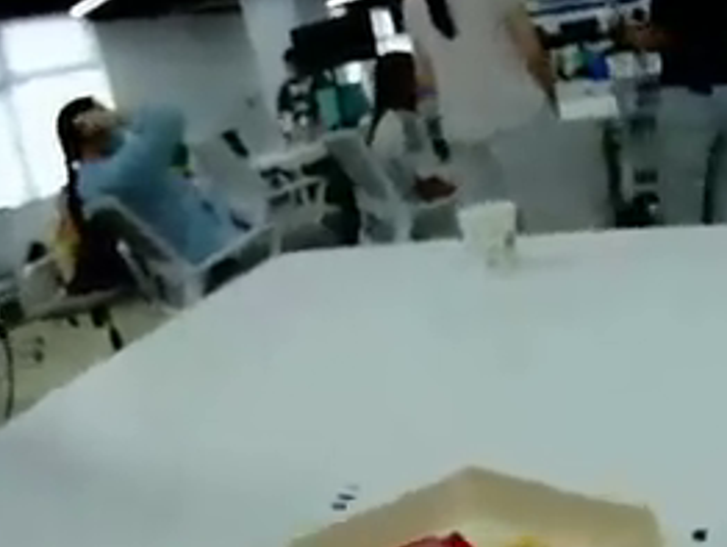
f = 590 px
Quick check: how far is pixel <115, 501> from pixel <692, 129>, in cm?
206.7 centimetres.
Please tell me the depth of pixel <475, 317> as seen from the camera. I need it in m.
0.621 metres.
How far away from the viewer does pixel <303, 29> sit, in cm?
373.6 centimetres.
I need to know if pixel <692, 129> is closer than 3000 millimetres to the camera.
Yes.
